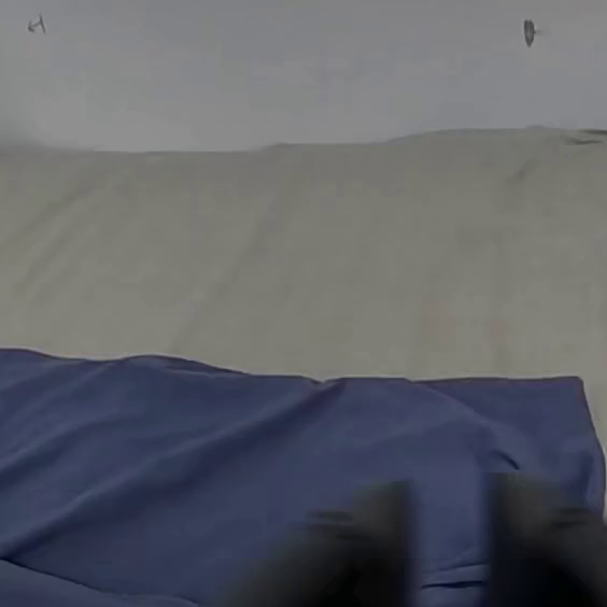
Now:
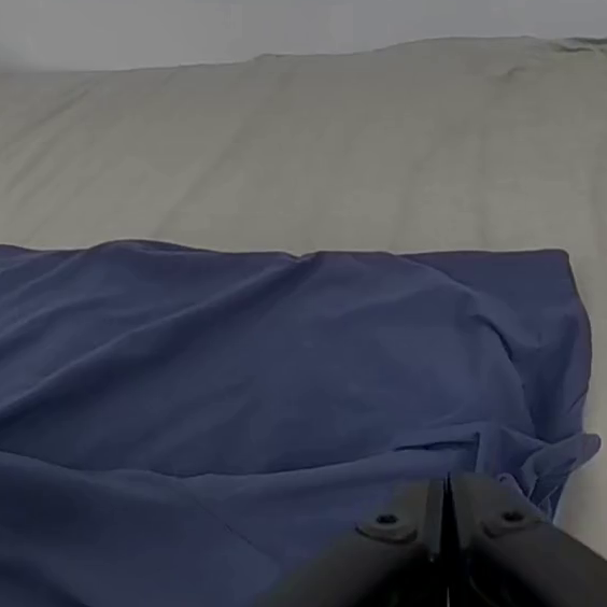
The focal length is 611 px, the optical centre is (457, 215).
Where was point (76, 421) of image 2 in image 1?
[108, 544]
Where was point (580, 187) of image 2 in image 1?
[593, 301]
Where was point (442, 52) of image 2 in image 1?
[454, 145]
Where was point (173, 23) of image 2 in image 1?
[186, 107]
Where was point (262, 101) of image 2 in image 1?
[276, 199]
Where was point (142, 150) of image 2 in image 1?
[158, 249]
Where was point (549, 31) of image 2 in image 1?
[558, 120]
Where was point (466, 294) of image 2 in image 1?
[486, 428]
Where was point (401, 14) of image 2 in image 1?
[412, 104]
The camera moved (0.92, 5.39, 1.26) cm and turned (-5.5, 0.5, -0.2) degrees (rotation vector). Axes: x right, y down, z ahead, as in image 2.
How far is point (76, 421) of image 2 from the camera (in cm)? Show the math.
In image 1: (108, 544)
Lens distortion: too large to triangulate
Depth by eye ≈ 33.4 cm
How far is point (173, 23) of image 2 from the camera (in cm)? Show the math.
In image 1: (186, 107)
Lens distortion: too large to triangulate
Depth by eye ≈ 104.9 cm
